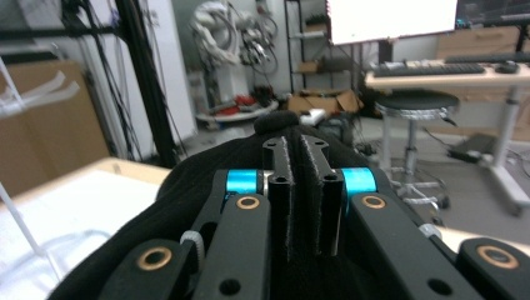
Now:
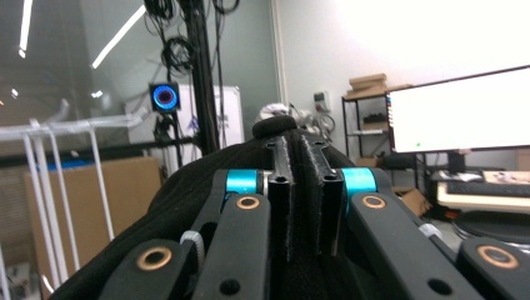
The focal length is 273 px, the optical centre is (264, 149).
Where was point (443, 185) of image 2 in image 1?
[371, 72]
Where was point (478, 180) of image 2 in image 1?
[401, 66]
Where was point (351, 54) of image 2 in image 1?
out of view
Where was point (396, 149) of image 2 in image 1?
[333, 40]
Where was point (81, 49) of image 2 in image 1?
out of view
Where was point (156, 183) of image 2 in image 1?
[82, 90]
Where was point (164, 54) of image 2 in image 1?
out of view
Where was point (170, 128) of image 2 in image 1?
[81, 11]
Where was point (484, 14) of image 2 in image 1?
out of view
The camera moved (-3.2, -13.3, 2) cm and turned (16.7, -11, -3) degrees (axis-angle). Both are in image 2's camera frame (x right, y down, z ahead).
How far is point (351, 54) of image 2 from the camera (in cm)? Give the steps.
Match in image 1: out of view, so can't triangulate
Depth ≈ 316.6 cm
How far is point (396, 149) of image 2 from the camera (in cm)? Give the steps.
Match in image 1: (333, 40)
Lens distortion: small
Corrected for the turn = (333, 40) rotated by (-16.7, 11, 3) degrees = (389, 126)
Disparity in y = 126 − 149 = -23 px
Pixels from centre = 126 − 149 = -23 px
Depth = (focal length × move down − pixels from centre × move ahead) / disparity = (273 × (-13.3) − (-23) × 2) / (-23) = (-3630.9 − (-46)) / (-23) = -3584.9 / (-23) = 155.9 cm
